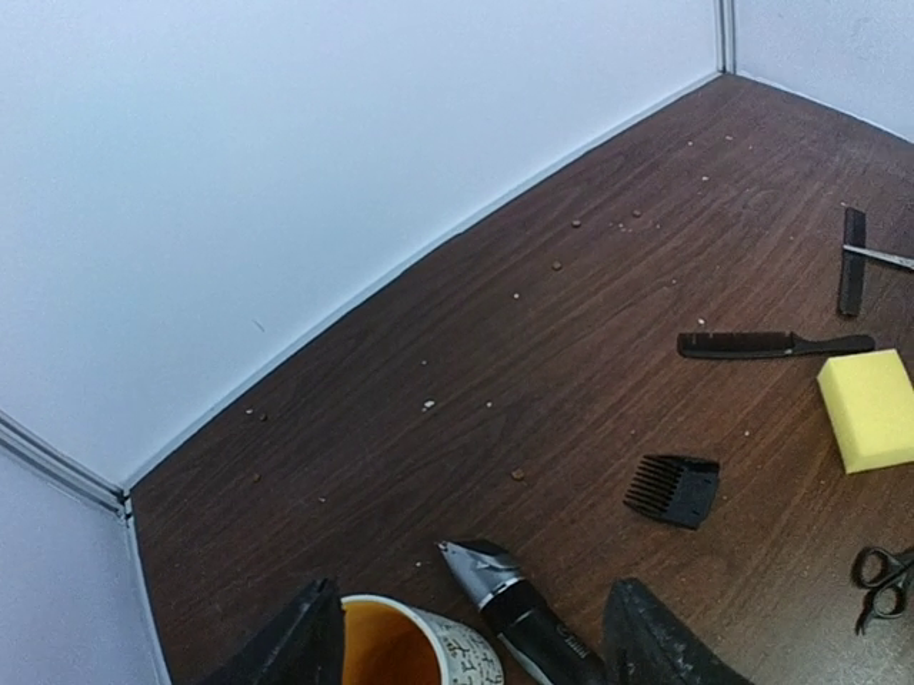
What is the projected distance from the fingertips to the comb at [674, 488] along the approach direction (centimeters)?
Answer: 18.3 centimeters forward.
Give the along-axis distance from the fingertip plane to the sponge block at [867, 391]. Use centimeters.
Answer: About 17.7 centimeters.
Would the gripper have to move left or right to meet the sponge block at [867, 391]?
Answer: The answer is right.
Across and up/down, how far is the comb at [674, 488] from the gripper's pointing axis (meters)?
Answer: The gripper should go 0.141 meters right and 0.125 meters down.
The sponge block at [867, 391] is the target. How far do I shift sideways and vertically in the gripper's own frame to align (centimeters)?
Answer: Move 29.1 centimeters right and 4.8 centimeters down.
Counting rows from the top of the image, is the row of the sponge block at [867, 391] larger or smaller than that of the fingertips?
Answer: The row number is smaller for the sponge block at [867, 391].
